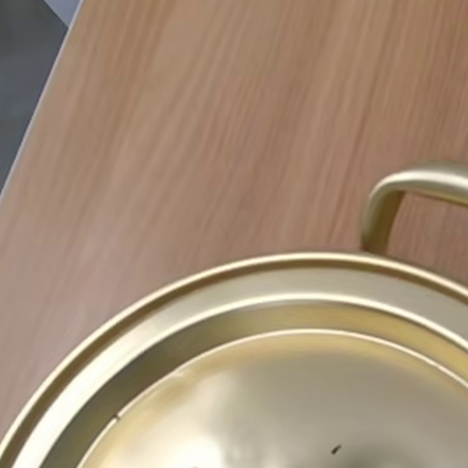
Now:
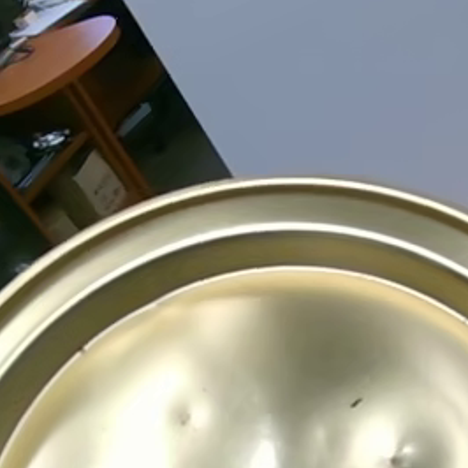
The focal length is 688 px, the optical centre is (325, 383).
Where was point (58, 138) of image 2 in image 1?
out of view
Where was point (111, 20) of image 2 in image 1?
out of view
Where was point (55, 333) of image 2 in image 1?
moved
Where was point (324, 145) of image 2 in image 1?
out of view
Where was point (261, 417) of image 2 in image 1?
moved
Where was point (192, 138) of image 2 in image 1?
out of view
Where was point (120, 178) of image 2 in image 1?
out of view
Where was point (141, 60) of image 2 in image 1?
out of view
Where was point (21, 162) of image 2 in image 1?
out of view
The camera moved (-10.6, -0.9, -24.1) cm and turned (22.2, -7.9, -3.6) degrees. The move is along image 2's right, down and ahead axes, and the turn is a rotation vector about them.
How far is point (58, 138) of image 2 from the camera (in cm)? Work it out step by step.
In image 1: out of view, so can't triangulate
Depth ≈ 218.9 cm
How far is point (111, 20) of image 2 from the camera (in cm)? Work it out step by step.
In image 1: out of view, so can't triangulate
Depth ≈ 181.5 cm
